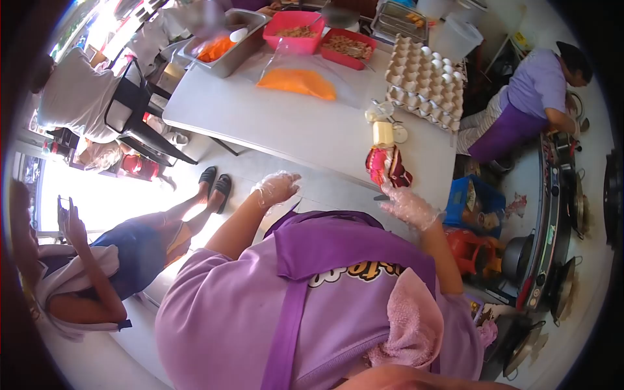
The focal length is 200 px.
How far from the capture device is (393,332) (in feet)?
0.408

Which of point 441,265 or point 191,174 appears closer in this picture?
point 441,265

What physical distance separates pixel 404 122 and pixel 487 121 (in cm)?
68.3

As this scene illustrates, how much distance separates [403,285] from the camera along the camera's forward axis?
0.160 meters

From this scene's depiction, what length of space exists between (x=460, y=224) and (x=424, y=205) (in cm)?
113.7

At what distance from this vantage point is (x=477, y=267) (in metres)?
0.834

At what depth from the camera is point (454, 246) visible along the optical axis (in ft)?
3.078

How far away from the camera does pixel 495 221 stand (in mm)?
1122

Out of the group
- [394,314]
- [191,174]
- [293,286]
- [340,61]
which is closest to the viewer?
[394,314]

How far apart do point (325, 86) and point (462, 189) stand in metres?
1.167

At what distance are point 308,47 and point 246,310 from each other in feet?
2.512

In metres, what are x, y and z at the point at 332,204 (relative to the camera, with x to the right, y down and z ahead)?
(0.108, 0.032, 1.314)

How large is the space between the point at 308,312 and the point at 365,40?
0.896 m

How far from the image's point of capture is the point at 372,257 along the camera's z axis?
0.675ft

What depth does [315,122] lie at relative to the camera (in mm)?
633

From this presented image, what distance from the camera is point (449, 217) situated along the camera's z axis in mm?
1253

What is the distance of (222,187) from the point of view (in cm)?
129.6

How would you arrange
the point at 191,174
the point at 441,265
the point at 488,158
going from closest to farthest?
the point at 441,265 < the point at 488,158 < the point at 191,174

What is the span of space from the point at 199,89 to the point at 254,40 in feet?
0.967

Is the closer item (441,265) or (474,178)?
(441,265)

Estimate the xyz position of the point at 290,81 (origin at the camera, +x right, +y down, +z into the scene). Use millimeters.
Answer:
(-84, -400, 581)

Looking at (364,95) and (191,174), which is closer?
(364,95)

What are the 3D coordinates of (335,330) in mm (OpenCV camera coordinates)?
(15, 105, 135)
